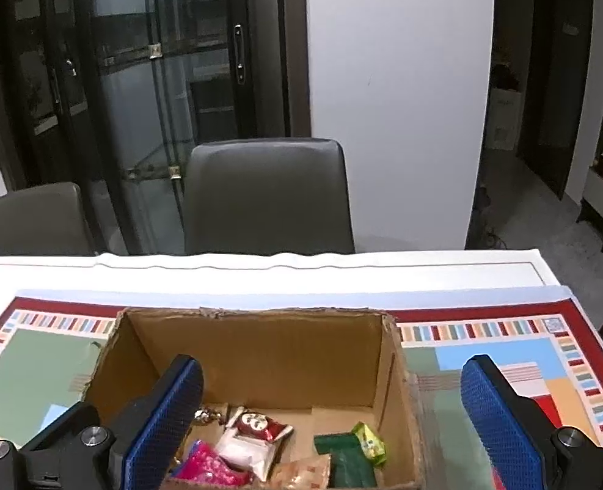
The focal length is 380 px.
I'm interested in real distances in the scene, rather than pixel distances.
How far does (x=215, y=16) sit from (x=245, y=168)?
719mm

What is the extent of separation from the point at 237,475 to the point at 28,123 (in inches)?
79.44

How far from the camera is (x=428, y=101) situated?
1101 mm

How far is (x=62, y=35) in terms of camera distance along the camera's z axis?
1.192 meters

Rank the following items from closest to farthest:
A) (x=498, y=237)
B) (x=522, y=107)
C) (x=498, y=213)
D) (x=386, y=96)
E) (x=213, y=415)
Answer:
(x=213, y=415), (x=386, y=96), (x=498, y=237), (x=498, y=213), (x=522, y=107)

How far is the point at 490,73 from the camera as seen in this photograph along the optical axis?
101.2 cm

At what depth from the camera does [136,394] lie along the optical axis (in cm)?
30.0

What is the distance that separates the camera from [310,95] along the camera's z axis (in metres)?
1.142

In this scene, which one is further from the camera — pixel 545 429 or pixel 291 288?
pixel 291 288

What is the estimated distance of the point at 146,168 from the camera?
148.9 cm

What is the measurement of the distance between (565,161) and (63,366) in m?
2.875

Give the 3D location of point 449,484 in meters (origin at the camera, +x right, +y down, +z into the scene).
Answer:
(0.135, 0.226, 0.282)

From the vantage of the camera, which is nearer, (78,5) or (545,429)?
(545,429)

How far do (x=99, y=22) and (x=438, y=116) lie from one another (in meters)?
1.332

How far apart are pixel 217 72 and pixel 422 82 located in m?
0.713

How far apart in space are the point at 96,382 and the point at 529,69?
3368 mm

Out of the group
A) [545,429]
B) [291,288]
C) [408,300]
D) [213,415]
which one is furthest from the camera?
[291,288]

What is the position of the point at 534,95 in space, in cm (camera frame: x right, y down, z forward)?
(190.5, -126.7, 251.1)

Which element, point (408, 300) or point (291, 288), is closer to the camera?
point (408, 300)

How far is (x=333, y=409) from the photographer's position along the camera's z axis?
0.358 metres

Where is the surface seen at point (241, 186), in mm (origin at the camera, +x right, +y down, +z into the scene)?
(-134, -129, 827)

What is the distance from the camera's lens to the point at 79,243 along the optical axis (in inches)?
28.47

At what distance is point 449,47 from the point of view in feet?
3.248
